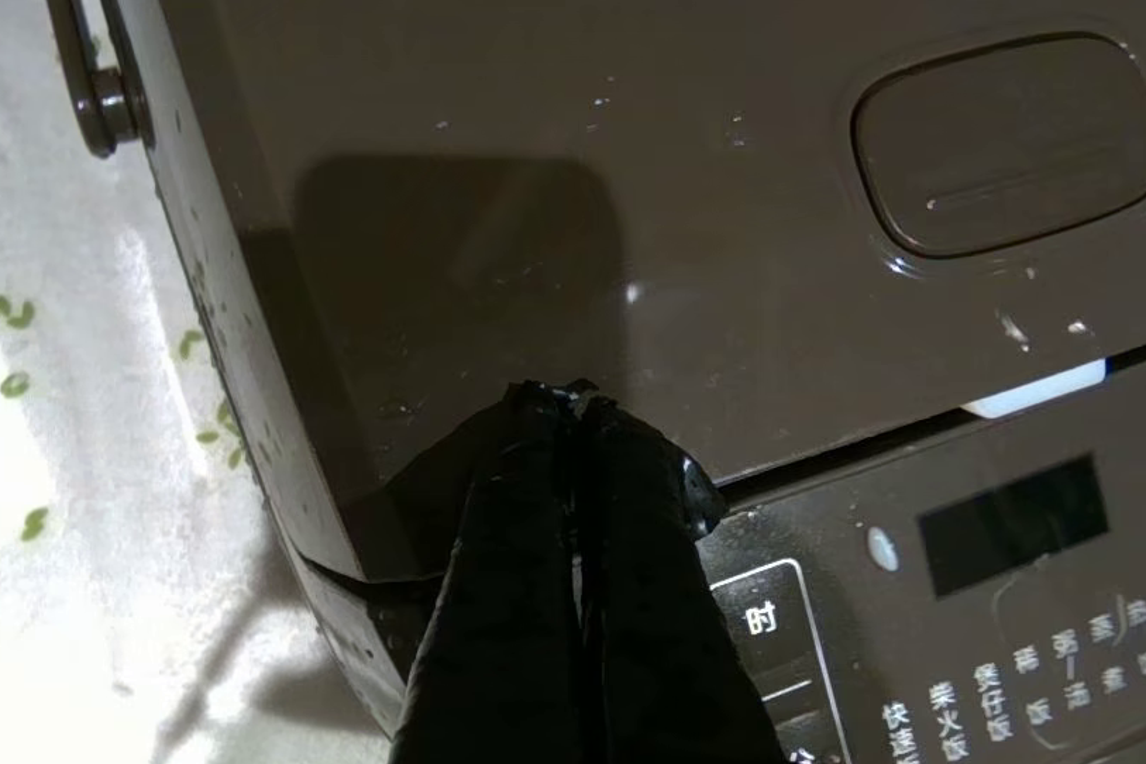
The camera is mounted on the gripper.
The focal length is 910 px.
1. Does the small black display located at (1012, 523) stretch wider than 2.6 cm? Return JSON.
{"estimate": false}
